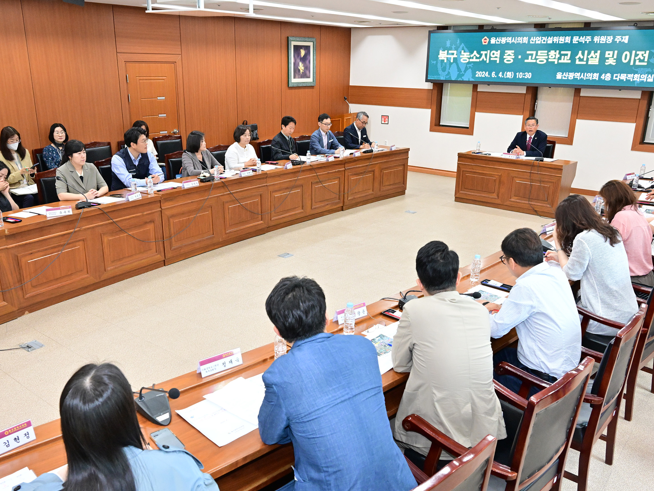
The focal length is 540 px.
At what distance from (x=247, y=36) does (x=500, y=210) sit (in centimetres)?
519

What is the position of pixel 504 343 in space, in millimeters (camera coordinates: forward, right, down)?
(2976, 985, 544)

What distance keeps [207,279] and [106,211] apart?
1.10 m

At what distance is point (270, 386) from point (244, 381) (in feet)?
2.17

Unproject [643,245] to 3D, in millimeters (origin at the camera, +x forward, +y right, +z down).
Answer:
(3610, 2120, 2)

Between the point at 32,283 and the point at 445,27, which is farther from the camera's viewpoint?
the point at 445,27

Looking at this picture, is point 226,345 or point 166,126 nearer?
point 226,345

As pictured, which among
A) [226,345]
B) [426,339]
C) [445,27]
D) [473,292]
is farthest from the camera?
[445,27]

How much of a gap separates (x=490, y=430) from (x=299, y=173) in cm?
513

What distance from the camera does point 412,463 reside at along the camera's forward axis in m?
2.06

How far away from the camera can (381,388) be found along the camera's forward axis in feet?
5.62

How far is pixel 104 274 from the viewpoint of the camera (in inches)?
194

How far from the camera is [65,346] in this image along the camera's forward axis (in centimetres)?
394

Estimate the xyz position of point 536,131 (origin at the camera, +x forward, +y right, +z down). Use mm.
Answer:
(7920, 3062, -1668)

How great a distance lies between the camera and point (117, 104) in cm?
770

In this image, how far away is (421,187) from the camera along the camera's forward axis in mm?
9438

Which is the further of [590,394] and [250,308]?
[250,308]

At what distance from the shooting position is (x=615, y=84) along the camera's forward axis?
26.8 ft

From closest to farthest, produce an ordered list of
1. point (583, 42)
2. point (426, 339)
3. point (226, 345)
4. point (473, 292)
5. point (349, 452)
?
point (349, 452)
point (426, 339)
point (473, 292)
point (226, 345)
point (583, 42)

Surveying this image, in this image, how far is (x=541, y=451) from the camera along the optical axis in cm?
198

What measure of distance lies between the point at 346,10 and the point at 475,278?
5697 mm

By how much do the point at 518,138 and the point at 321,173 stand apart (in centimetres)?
317

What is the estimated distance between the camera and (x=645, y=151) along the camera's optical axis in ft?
27.5
